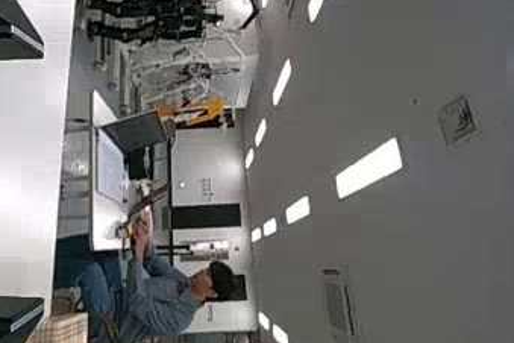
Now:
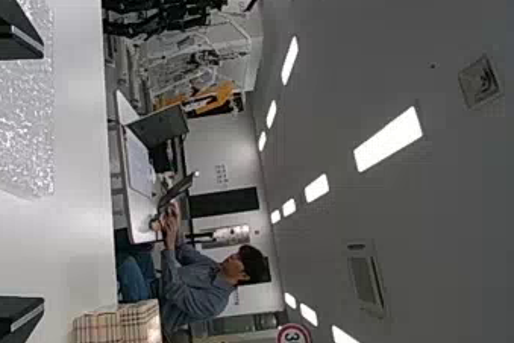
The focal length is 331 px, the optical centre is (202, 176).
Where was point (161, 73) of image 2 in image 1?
[154, 81]
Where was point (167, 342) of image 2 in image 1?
out of view
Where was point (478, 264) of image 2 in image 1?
[446, 300]
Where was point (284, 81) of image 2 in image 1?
[275, 101]
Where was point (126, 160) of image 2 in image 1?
[96, 162]
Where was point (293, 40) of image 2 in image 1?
[287, 62]
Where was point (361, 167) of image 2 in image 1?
[342, 193]
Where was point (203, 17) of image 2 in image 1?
[199, 30]
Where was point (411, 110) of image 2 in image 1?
[393, 141]
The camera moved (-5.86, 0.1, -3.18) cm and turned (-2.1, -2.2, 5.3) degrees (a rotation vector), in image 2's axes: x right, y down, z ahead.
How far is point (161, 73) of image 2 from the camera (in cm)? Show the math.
Match in image 1: (154, 81)
Lens distortion: small
With the camera's turn undone = (154, 81) rotated by (2.1, 2.2, -5.3) degrees = (157, 73)
Shift in x = 157 − 161 = -4 px, too small to triangulate
Estimated depth ≈ 555.6 cm
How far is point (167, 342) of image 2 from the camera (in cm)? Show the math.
Match in image 1: out of view, so can't triangulate
Estimated depth ≈ 189.4 cm
